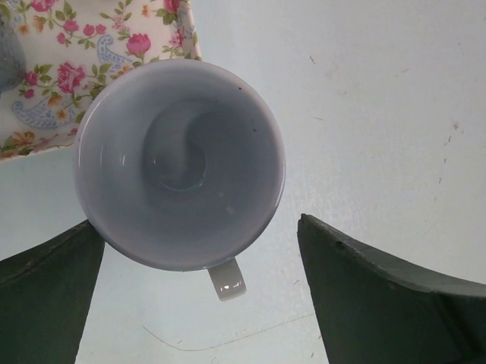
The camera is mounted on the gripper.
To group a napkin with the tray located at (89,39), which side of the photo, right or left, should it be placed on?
left

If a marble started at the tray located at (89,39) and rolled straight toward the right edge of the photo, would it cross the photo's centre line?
yes

